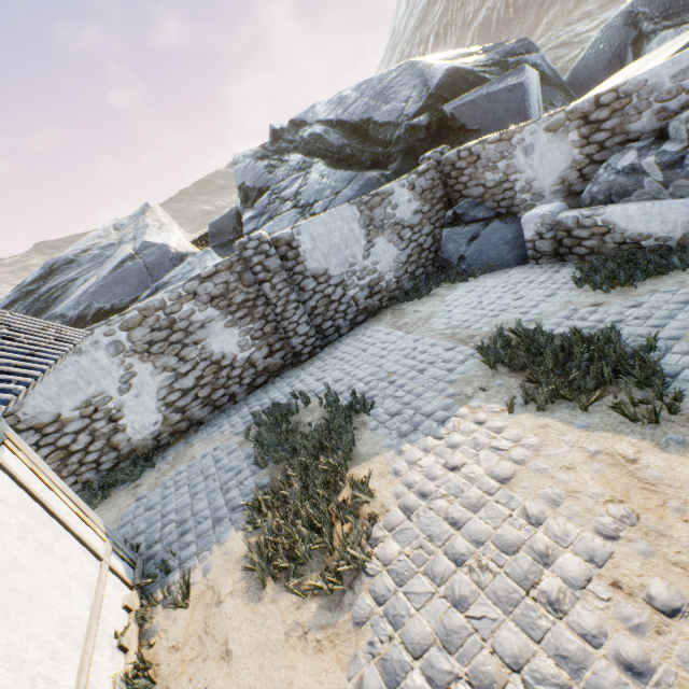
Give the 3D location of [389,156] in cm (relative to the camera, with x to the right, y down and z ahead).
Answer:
(163, -687, 1260)

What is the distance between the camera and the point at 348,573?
346 centimetres

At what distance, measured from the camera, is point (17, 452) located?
3775 millimetres

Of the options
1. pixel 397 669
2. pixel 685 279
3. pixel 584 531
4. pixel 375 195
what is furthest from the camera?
pixel 375 195

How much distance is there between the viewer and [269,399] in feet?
25.1

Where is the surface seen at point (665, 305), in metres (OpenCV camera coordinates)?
(4.72, -0.58, 5.05)

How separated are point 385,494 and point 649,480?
2529 mm

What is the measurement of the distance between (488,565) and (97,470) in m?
7.62

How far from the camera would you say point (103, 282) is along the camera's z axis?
14133mm

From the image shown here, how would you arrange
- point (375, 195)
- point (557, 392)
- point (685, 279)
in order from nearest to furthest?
point (557, 392)
point (685, 279)
point (375, 195)

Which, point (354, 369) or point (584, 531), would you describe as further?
point (354, 369)

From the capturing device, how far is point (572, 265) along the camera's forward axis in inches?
292

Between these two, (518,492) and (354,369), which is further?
(354,369)

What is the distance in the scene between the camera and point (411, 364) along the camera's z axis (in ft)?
21.4

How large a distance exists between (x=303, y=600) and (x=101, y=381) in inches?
234

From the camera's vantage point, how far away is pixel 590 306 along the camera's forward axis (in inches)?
229

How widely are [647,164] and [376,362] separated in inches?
229

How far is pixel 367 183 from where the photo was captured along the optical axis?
449 inches

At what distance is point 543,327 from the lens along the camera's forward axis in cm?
582

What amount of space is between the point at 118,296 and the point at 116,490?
9968mm

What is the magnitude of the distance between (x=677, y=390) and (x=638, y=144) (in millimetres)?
5151

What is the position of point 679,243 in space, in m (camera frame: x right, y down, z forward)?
(5.77, -1.73, 5.93)

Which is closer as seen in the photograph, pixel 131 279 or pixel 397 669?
pixel 397 669
